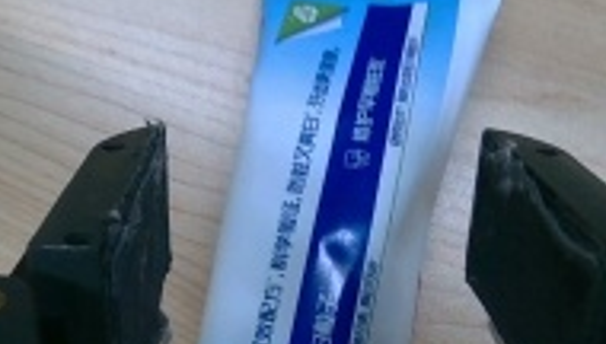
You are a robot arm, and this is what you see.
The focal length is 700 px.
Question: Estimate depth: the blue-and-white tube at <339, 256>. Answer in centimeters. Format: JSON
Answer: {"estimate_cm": 13.2}

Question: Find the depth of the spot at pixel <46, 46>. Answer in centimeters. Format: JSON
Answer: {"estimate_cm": 17.5}

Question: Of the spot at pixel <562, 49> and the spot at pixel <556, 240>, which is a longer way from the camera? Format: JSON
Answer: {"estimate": "spot at pixel <562, 49>"}

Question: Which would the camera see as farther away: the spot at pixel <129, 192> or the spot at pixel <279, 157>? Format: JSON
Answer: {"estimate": "spot at pixel <279, 157>"}

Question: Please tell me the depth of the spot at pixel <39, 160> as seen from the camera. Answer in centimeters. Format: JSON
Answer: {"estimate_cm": 16.6}

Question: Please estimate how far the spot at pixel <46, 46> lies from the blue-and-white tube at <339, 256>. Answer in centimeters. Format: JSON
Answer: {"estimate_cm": 9.7}

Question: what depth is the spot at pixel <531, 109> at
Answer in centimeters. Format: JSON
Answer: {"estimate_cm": 17.5}

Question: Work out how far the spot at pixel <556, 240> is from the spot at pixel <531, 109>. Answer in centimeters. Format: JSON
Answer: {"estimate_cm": 9.8}

